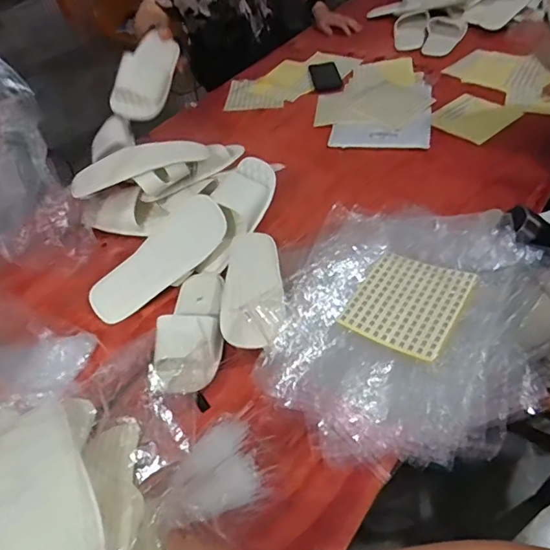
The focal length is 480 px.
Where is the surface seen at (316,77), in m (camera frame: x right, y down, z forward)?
(0.124, -0.588, 1.443)

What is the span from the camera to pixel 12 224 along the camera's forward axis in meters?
0.907

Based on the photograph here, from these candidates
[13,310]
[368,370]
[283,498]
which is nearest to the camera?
[283,498]

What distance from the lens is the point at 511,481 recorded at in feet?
3.679

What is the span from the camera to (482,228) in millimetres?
757

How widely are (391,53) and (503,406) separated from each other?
1295mm

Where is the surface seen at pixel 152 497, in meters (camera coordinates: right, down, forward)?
(-0.147, 0.267, 0.582)

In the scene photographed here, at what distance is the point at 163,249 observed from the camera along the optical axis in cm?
85.0

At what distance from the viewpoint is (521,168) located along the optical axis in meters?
0.938

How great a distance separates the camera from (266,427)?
2.191 feet

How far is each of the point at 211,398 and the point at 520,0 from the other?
1.612m

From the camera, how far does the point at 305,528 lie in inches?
22.89

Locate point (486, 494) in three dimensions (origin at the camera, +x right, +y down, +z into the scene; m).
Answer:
(0.477, 0.494, 1.088)

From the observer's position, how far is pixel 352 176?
1.087 metres

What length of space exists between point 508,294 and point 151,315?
1.869 ft

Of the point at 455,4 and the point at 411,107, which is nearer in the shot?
the point at 411,107

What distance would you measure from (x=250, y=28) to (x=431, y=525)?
1.603 m

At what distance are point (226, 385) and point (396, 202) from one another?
490mm

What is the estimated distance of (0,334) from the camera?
2.921 ft

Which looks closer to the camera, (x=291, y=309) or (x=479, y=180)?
(x=291, y=309)

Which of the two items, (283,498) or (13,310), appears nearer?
(283,498)

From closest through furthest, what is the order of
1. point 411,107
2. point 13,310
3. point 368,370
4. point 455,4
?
point 368,370, point 13,310, point 411,107, point 455,4

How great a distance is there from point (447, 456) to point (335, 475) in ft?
0.461
